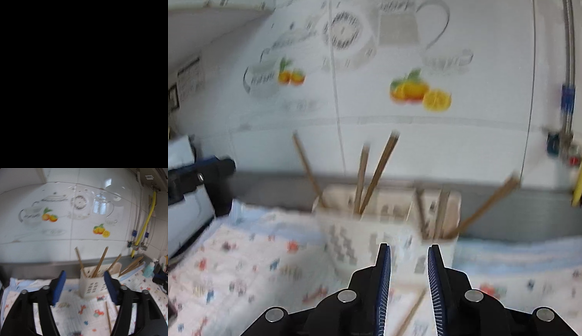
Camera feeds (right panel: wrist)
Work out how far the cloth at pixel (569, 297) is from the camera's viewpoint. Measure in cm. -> 23.9 centimeters.
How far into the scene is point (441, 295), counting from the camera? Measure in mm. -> 74 millimeters.
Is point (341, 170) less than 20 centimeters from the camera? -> Nope.
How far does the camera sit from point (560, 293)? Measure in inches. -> 10.0 inches.
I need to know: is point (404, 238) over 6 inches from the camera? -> Yep.
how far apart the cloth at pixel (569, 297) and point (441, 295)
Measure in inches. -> 14.3 inches.
